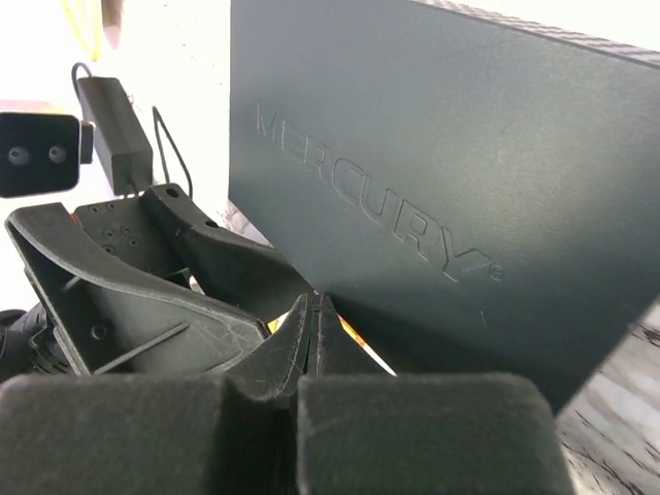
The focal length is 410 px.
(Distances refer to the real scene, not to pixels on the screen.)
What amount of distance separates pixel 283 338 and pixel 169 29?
10.03 inches

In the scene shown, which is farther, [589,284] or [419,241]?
[419,241]

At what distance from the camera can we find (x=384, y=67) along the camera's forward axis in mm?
98

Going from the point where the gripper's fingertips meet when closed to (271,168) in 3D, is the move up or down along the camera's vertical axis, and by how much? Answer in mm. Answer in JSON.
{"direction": "up", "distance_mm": 50}

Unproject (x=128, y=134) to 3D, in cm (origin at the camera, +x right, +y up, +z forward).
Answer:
(-19.1, 10.8, 37.5)

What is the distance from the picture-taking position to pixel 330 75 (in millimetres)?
114

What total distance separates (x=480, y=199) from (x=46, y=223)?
17.3 cm

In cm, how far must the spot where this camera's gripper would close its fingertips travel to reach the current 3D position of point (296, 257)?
2.1

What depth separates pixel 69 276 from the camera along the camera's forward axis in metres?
0.172

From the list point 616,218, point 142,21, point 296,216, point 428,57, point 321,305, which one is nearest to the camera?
point 616,218

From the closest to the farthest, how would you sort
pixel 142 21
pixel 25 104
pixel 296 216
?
1. pixel 296 216
2. pixel 25 104
3. pixel 142 21

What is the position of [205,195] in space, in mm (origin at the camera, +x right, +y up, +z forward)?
(-92, 39, 293)

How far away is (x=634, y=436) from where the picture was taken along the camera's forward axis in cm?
10.0

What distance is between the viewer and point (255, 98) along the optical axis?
5.87 inches

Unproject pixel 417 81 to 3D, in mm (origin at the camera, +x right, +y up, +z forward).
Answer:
(19, 38, 91)

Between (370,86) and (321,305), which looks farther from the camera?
(321,305)

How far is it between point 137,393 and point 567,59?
0.078m

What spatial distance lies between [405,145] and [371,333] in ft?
0.209

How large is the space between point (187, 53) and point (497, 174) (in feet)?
0.782

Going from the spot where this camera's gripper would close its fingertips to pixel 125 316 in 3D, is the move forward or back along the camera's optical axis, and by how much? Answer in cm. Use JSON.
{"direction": "forward", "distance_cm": 2.1}

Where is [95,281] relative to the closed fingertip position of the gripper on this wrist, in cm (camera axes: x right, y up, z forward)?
(-8.7, 0.7, 0.8)

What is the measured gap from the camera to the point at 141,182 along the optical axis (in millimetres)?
399

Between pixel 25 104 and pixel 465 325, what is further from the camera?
pixel 25 104

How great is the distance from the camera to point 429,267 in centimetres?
10.4

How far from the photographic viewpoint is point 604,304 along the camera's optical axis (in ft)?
0.237

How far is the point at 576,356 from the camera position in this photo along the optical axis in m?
0.079
